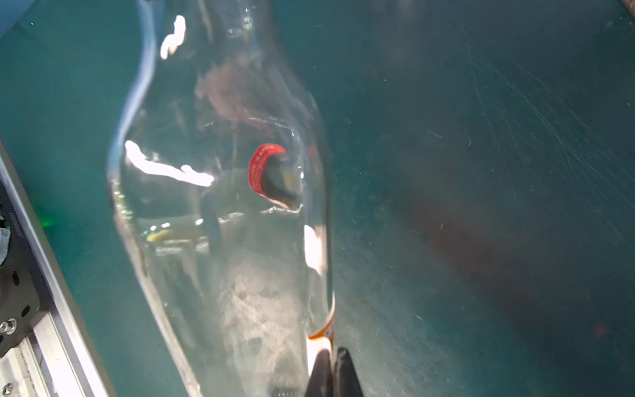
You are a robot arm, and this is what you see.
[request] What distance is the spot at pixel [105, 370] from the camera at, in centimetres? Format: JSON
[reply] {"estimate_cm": 26.0}
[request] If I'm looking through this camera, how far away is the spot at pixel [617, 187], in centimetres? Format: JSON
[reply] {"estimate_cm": 18.5}
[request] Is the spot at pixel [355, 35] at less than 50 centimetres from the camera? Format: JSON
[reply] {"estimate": true}
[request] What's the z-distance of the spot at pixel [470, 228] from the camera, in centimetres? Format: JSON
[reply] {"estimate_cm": 20.4}
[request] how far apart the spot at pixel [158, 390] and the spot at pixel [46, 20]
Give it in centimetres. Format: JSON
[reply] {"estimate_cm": 45.3}
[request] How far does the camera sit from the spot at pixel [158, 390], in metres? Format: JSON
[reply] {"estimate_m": 0.243}
